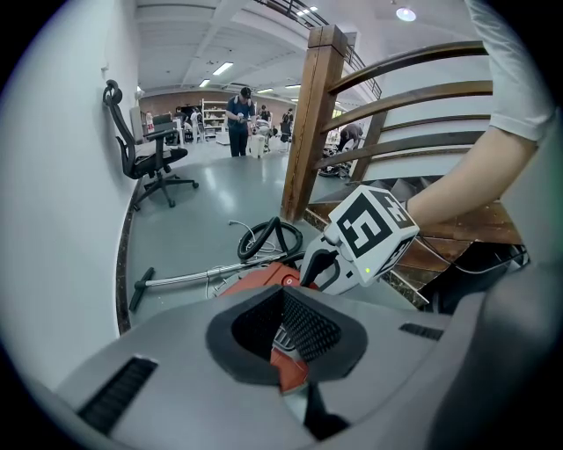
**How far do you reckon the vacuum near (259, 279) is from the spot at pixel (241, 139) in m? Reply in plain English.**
The estimated distance from the spot at pixel (241, 139) to the vacuum near (259, 279) is 2.761 meters.

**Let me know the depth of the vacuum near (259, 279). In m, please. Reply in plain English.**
The depth of the vacuum near (259, 279) is 0.253 meters.

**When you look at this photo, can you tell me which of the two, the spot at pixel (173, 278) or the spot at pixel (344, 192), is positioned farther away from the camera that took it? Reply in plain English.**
When the spot at pixel (173, 278) and the spot at pixel (344, 192) are compared by camera distance, the farther is the spot at pixel (344, 192).

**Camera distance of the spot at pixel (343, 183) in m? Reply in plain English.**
From the viewpoint of this photo, the spot at pixel (343, 183) is 1.996 meters away.

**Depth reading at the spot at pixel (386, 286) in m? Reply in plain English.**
Measured from the camera, the spot at pixel (386, 286) is 0.705 meters away.

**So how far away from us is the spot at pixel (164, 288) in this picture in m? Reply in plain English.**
The image puts the spot at pixel (164, 288) at a depth of 0.511 meters.

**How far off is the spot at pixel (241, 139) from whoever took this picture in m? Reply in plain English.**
The range from the camera to the spot at pixel (241, 139) is 2.269 meters.

